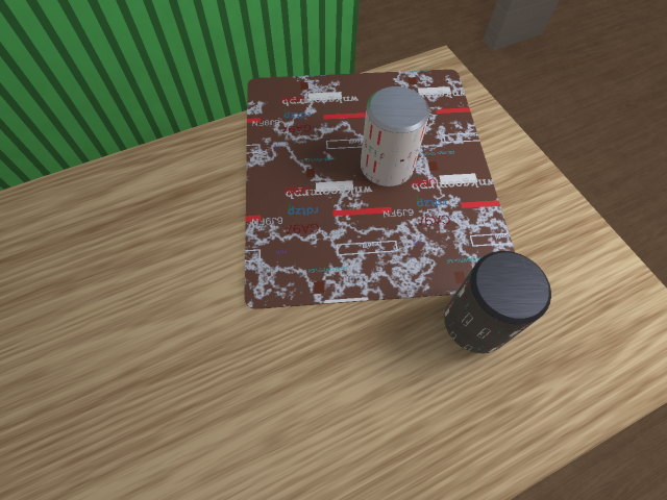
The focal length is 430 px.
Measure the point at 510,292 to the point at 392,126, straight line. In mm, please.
222

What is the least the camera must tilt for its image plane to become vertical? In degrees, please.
62

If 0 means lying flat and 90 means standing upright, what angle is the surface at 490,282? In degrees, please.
0

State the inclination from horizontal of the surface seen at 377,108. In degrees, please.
1

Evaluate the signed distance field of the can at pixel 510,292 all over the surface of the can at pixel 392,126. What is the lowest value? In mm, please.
167

